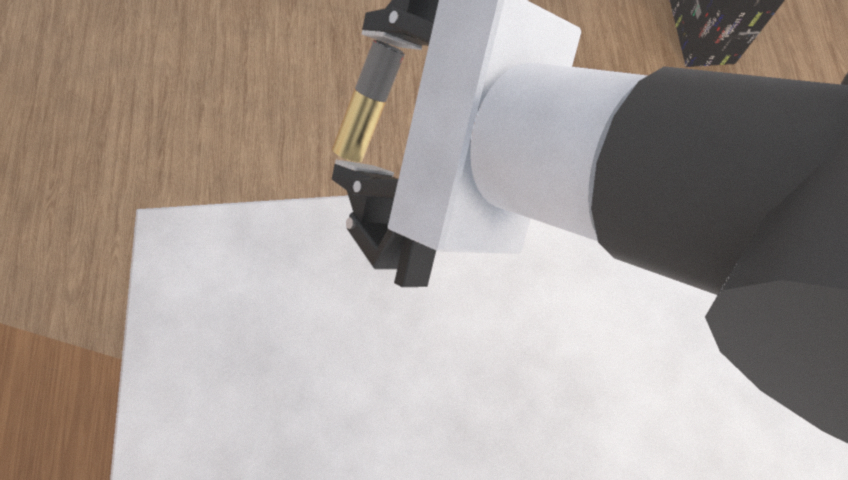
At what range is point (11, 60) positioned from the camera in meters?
1.344

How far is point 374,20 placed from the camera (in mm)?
243

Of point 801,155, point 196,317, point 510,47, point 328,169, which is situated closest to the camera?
point 801,155

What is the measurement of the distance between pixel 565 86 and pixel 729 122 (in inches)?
1.91

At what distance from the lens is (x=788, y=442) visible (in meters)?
0.290

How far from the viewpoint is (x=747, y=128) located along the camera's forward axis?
13.0cm

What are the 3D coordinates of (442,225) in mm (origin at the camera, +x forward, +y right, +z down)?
(196, 6, -5)

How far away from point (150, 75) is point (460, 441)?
4.212 ft

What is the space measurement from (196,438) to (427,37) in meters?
0.215

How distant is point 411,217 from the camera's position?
8.11 inches

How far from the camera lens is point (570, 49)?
0.210 meters

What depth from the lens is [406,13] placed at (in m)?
0.225

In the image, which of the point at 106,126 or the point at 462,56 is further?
the point at 106,126

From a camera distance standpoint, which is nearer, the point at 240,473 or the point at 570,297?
the point at 240,473

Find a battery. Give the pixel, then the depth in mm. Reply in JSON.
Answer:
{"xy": [368, 101], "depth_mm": 253}

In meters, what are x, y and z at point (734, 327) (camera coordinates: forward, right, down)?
(0.128, 0.065, 0.018)

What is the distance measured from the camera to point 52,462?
666 mm

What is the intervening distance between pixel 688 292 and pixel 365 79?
0.196 m
